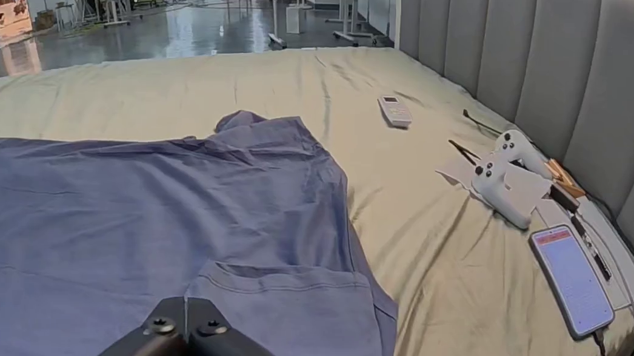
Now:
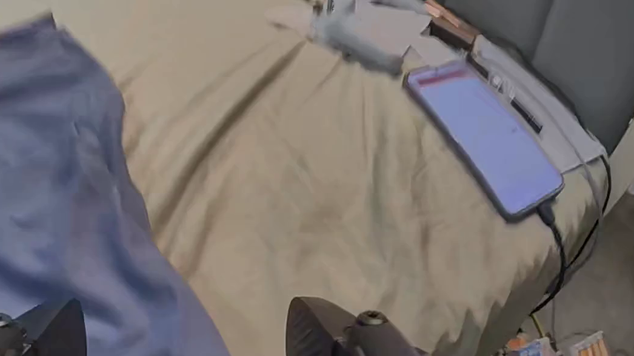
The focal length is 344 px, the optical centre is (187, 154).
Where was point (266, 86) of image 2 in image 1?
[448, 235]
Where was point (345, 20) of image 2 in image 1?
[497, 186]
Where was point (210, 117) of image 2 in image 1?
[418, 255]
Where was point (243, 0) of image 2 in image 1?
[420, 148]
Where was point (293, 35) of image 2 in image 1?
[461, 190]
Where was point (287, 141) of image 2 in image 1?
[462, 278]
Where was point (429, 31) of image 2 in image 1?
[549, 194]
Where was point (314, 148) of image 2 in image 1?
[477, 284]
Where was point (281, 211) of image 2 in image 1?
[460, 322]
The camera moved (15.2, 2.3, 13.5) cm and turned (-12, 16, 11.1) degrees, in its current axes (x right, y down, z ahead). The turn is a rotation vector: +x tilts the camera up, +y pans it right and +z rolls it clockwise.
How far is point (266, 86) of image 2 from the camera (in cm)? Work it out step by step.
Same point in image 1: (448, 235)
Lens distortion: too large to triangulate
Estimated depth ≈ 28.1 cm
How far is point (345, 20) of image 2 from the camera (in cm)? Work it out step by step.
Same point in image 1: (497, 186)
Lens distortion: too large to triangulate
Estimated depth ≈ 31.4 cm
